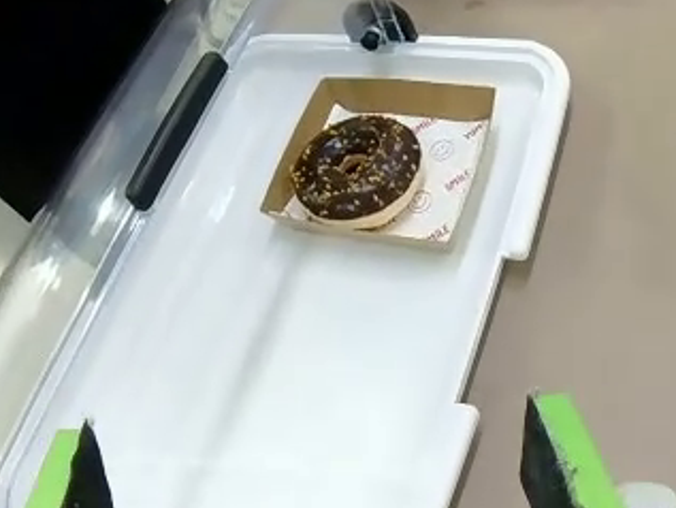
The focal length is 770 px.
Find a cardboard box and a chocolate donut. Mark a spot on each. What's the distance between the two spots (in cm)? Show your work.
Cardboard box: at (457, 112), depth ≈ 55.6 cm
Chocolate donut: at (359, 176), depth ≈ 51.6 cm
Difference across the image ≈ 9.0 cm
Depth difference = 55.6 - 51.6 = 4.0 cm
Total distance = sqrt(difference across the image^2 + depth difference^2) = sqrt(9.0^2 + 4.0^2) = 9.8 cm
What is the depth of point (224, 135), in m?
0.65
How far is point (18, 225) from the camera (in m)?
2.13
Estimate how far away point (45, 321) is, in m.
0.36
